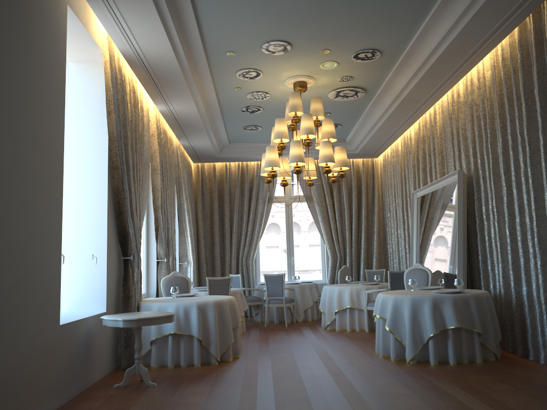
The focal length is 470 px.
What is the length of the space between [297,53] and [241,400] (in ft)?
15.6

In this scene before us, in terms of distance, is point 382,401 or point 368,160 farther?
point 368,160

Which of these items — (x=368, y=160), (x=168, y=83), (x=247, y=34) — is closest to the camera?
(x=247, y=34)

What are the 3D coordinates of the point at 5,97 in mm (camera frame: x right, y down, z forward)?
(-2086, -838, 3689)

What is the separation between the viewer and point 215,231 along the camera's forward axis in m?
12.4

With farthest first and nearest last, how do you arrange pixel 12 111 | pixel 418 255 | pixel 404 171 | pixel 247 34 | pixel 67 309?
pixel 404 171, pixel 418 255, pixel 247 34, pixel 67 309, pixel 12 111

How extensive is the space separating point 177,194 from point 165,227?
6.76 ft

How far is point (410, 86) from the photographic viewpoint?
25.4 feet

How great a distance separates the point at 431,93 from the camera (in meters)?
7.95

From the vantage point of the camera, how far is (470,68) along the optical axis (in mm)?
6985

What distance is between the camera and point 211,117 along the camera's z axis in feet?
30.9

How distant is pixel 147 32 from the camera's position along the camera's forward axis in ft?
18.4

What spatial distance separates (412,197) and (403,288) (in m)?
1.91

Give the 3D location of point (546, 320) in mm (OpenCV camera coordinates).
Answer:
(3152, 1337, 5475)

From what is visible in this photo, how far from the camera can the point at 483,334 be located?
5.97 meters

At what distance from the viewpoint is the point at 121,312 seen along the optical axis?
6.54 m

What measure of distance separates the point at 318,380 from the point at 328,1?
433cm

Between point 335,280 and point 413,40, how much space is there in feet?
23.2

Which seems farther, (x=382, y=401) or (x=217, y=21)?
(x=217, y=21)

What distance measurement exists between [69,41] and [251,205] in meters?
7.27

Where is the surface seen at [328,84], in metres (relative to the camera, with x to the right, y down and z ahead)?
(0.94, -2.07, 8.10)

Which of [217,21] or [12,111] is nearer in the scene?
[12,111]

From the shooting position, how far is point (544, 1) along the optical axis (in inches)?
206
